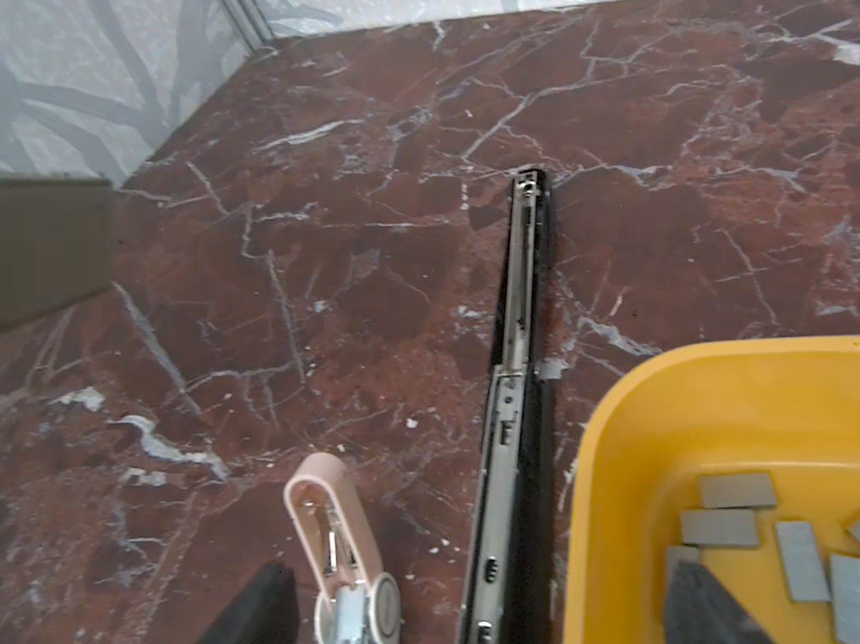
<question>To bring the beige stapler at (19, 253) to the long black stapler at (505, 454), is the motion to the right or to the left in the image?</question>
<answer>right</answer>
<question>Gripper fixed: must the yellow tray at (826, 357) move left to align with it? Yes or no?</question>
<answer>yes</answer>
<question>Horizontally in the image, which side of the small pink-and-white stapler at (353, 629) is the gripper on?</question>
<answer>right</answer>
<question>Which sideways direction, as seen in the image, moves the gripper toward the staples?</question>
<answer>right</answer>
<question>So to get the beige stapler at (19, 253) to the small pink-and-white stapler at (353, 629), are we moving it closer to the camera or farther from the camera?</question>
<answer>farther</answer>
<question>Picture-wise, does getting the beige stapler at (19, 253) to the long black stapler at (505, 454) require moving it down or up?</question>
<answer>down</answer>
